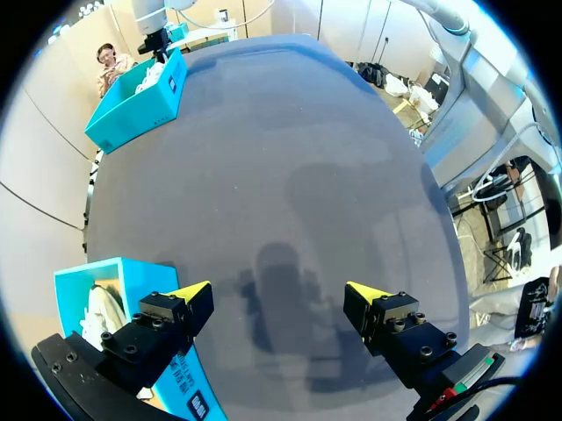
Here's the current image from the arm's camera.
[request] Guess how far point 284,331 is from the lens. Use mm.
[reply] The depth of point 284,331 is 265 millimetres.
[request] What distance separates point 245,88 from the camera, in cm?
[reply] Along the camera's viewing axis, point 245,88 is 45.7 centimetres out.
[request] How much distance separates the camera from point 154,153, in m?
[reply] Point 154,153 appears at a camera distance of 0.384 metres.
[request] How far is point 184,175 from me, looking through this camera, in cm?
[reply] In camera coordinates, point 184,175 has a depth of 35.8 centimetres.
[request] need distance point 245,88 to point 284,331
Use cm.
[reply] The distance from point 245,88 to point 284,331 is 61.7 centimetres.
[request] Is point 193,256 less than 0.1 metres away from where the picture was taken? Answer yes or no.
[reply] No.
